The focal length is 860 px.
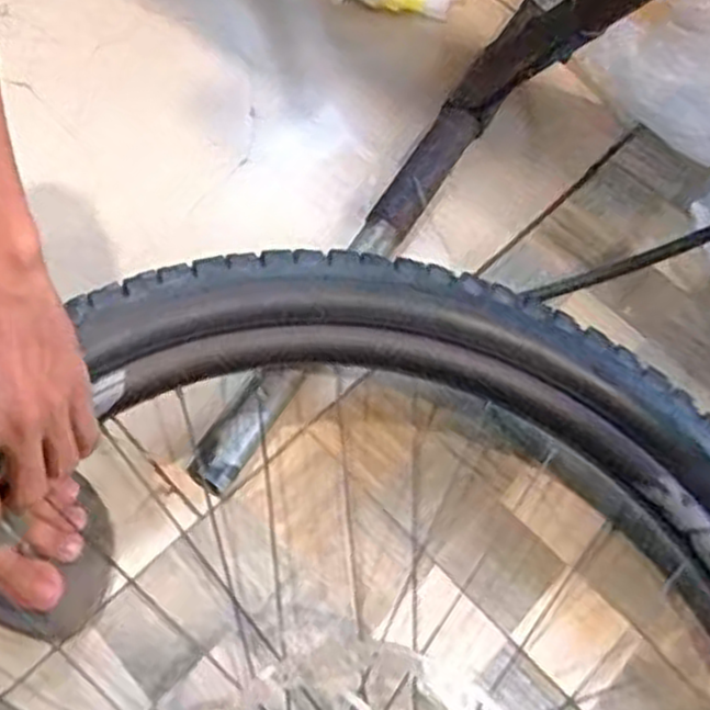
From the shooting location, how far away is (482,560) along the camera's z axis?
632mm

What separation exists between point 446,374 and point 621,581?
0.194 metres

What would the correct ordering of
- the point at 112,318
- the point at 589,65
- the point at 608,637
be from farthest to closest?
the point at 589,65 → the point at 608,637 → the point at 112,318

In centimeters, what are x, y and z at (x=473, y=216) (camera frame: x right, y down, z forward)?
(10.5, -12.4, 76.5)

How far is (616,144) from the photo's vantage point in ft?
2.709

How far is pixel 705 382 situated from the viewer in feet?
2.387

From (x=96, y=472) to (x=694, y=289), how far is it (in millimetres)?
510

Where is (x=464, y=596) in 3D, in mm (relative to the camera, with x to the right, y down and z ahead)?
(74, 164, 620)

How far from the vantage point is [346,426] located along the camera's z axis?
0.660 meters

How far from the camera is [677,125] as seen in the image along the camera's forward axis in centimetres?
78.0

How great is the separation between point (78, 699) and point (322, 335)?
0.278 metres

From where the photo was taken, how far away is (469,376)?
1.964 feet

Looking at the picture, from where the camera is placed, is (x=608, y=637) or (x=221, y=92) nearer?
(x=608, y=637)

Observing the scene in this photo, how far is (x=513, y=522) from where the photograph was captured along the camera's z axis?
64.9cm

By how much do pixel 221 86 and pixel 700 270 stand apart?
18.37 inches

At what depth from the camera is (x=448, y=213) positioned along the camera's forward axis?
76.2 centimetres

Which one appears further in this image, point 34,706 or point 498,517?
point 498,517

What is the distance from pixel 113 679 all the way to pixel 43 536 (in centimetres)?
10.2

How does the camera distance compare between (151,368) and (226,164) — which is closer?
(151,368)

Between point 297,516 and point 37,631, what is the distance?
18.8cm

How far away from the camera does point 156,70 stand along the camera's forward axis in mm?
817

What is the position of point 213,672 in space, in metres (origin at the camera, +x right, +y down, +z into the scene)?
(-0.093, 0.203, 0.577)

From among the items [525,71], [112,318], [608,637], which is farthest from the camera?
[525,71]
